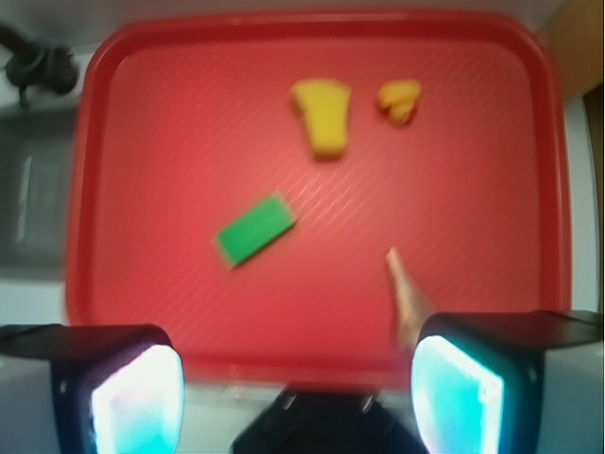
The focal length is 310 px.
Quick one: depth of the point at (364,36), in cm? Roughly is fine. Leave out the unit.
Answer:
27
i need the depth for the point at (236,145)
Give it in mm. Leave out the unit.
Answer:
266
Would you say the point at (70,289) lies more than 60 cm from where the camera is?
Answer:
no
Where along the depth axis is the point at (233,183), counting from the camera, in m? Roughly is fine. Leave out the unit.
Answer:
0.26
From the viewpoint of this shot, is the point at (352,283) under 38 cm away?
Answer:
yes
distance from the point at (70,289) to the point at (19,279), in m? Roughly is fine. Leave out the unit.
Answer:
0.08
